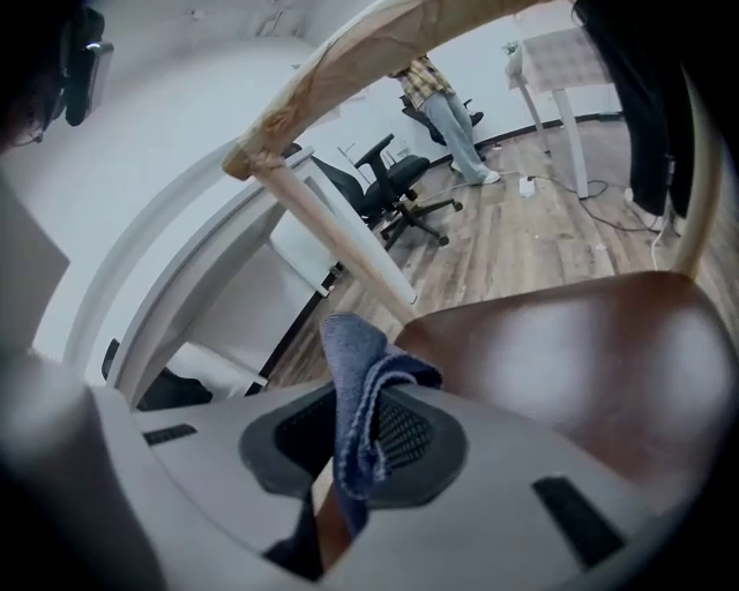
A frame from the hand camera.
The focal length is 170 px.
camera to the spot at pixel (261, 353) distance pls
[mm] The spot at pixel (261, 353) sits about 1241mm away.
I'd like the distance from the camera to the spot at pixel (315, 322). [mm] Approximately 1332mm.
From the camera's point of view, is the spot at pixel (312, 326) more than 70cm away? yes
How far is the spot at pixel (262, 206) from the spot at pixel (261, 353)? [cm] Close to 121.8cm.
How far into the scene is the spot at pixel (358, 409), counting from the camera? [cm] About 8.2cm from the camera.
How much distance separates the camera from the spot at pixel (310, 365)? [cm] The depth is 103.3cm.
